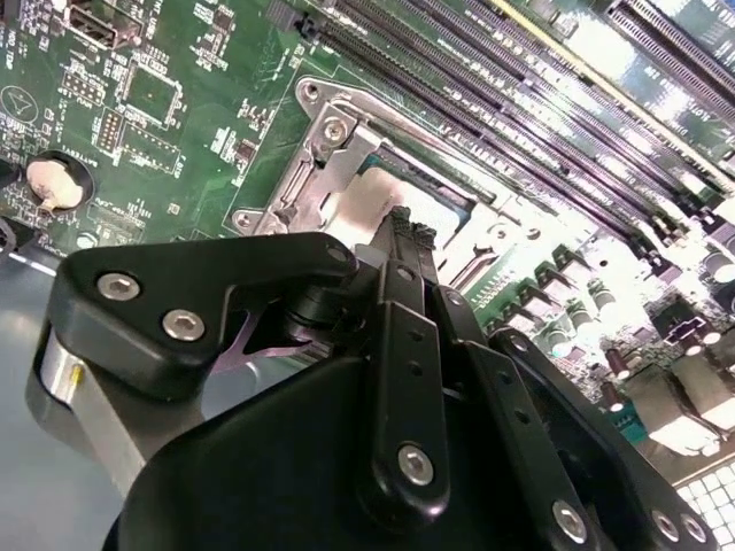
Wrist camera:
Is the surface at <224, 181> in front of the surface at <595, 355>, as seen from the camera? Answer: yes
From where this photo was taken, how far away is the chip at <374, 207>, in millimetres? Digits only. Answer: 161
depth of the surface at <38, 134>
Measure in millimetres. Digits only. Answer: 162
Find the distance between the surface at <697, 183> and the camera. Measure in millimetres. Digits only. Answer: 149
If I drew a straight line from the surface at <697, 183> to the chip at <374, 207>, how long would it be, in millimetres? Digits only. Answer: 108
Which one is closer to the lens, the surface at <713, 106> or the surface at <168, 187>, in this image? Answer: surface at <713, 106>
Where along the depth axis is the surface at <479, 317>, counting from the camera, in millimetres? Digits only. Answer: 195
